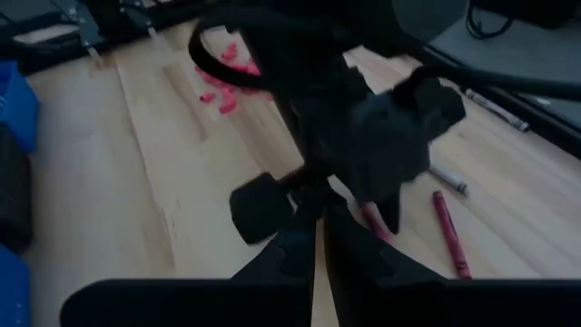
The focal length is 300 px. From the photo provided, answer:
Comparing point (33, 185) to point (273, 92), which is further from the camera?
point (33, 185)

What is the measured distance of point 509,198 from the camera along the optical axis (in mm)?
269

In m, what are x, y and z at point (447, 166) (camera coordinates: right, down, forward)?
(0.154, 0.001, 0.298)

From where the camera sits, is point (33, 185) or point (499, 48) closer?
point (33, 185)

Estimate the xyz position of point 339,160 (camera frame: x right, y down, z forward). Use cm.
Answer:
(2.7, -0.3, 17.2)

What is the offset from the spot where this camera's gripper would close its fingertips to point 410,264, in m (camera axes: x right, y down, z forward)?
(0.015, 0.003, -0.045)

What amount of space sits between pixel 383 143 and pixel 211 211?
0.650ft

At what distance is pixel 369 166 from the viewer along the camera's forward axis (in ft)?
0.514

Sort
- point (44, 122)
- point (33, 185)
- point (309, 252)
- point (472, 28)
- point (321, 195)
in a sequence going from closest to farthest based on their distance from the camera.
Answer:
point (309, 252) < point (321, 195) < point (33, 185) < point (44, 122) < point (472, 28)

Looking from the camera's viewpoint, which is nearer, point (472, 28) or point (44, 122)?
point (44, 122)

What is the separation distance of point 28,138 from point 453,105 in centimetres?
47.5

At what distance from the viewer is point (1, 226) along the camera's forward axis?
25.7 cm

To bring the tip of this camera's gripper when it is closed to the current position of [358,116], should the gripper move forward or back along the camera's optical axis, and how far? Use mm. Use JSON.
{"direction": "forward", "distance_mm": 60}

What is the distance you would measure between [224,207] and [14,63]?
0.379 meters

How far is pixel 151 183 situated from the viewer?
0.326m

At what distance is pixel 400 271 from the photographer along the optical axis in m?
0.060

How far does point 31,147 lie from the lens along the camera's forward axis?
14.82 inches

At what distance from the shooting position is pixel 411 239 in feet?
0.837

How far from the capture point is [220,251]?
26.7 centimetres

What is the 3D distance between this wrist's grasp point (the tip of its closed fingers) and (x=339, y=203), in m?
0.125

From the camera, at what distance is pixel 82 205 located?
0.316m

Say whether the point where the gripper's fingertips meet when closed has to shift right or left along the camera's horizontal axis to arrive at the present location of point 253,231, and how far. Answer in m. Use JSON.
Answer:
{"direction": "left", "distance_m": 0.038}

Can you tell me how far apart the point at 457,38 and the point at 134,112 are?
1997 mm

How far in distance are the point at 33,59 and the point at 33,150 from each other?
228 mm

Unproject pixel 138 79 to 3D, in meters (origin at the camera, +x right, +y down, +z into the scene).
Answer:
(-0.243, -0.134, 0.460)

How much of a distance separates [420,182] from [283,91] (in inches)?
7.02

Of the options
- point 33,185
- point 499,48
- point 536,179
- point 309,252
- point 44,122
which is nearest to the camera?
point 309,252
